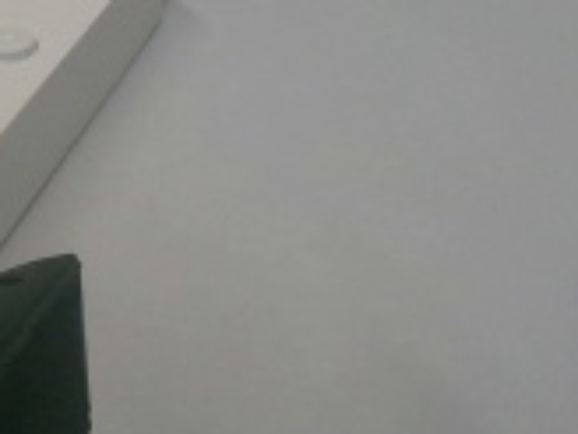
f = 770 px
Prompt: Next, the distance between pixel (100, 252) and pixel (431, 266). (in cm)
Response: 9.5 cm

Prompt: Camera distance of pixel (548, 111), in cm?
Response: 28.8 cm

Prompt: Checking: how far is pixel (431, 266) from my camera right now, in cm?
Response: 22.6 cm

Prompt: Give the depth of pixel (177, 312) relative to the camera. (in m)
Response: 0.201 m

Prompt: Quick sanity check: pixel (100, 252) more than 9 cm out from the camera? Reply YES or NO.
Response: YES

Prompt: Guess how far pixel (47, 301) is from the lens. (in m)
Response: 0.084 m

